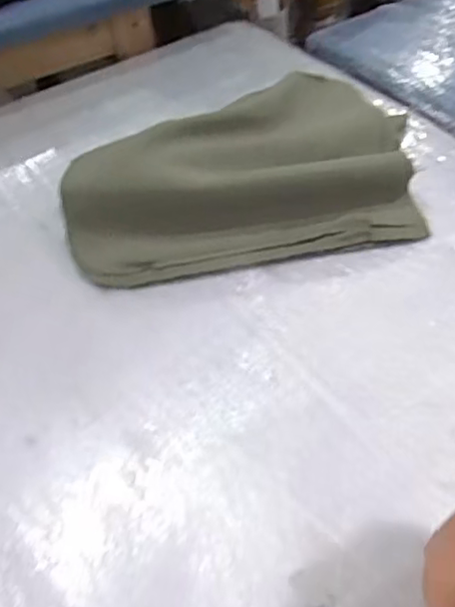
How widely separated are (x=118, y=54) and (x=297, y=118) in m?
0.517

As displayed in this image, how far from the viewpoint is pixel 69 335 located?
0.748 metres

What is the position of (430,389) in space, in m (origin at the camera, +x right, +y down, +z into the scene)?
(0.220, 0.093, 0.670)

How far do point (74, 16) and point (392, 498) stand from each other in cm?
100.5

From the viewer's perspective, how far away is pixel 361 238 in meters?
0.807

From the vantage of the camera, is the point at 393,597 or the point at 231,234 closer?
the point at 393,597

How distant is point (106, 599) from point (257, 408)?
0.749 ft

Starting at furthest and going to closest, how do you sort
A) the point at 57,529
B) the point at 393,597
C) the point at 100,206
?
the point at 100,206 → the point at 57,529 → the point at 393,597

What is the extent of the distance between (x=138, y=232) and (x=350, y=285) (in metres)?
0.287

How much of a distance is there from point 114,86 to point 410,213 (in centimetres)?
60.1

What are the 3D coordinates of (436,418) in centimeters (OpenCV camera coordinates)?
(21.9, 12.0, 64.9)

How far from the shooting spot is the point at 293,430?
0.653 m

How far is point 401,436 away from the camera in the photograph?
640mm

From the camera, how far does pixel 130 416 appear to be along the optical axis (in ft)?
2.217

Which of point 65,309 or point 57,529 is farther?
point 65,309

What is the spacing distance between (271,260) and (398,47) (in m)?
0.600

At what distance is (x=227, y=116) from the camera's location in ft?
2.895

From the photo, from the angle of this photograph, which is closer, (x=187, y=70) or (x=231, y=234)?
(x=231, y=234)

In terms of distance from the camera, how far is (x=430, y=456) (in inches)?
24.60

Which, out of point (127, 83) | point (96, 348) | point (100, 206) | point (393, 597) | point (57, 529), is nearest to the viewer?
point (393, 597)

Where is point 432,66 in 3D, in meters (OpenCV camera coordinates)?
(0.371, -0.428, 1.075)

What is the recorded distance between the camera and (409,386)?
0.675m

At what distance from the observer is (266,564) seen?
57.2cm
